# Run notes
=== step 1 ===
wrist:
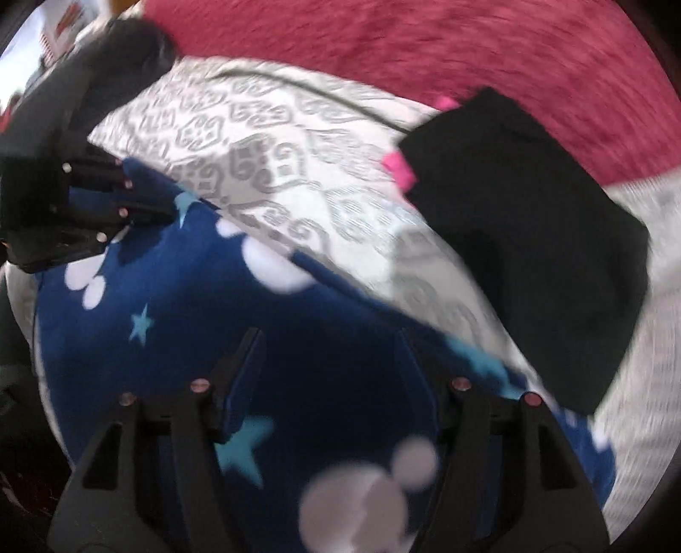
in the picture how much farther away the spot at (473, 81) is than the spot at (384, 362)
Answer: 6.3 cm
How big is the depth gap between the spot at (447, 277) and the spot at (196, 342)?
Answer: 5.0 cm
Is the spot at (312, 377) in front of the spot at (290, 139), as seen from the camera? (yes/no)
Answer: yes
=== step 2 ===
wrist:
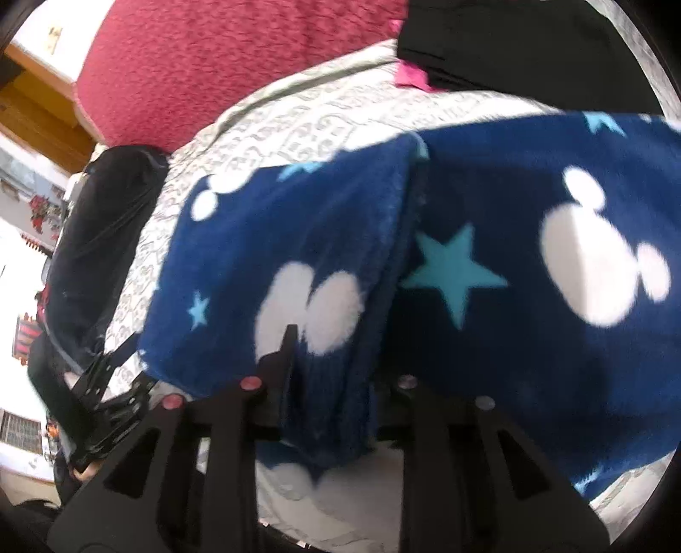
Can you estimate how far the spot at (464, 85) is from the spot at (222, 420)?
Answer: 30.0 cm
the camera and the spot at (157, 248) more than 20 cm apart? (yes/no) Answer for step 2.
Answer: yes
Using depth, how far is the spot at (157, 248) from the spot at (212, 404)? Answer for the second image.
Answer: 44.9 cm
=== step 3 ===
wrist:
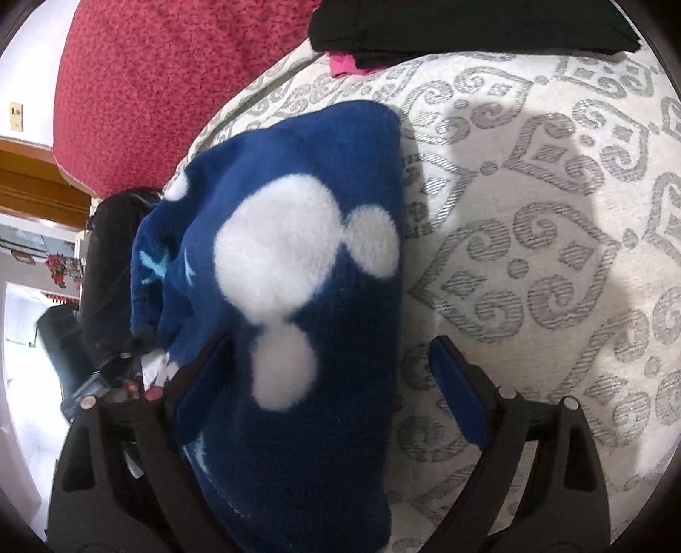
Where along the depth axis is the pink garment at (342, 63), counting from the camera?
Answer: 21.6 cm
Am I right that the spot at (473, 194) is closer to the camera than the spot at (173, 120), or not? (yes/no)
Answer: yes
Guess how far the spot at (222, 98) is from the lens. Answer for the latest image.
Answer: 36.2 cm
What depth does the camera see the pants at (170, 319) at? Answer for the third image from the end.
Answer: 15.2 cm
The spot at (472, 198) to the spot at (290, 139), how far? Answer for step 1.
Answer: 19.5 cm
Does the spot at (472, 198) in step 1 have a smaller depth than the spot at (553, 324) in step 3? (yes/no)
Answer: no
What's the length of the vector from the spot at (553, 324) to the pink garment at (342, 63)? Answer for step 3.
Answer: 29.4 cm
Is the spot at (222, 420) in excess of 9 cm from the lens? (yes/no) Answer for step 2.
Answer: no
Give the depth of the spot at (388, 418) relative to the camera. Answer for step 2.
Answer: 6.7 cm
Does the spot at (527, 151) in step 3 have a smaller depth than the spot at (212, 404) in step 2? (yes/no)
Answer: no
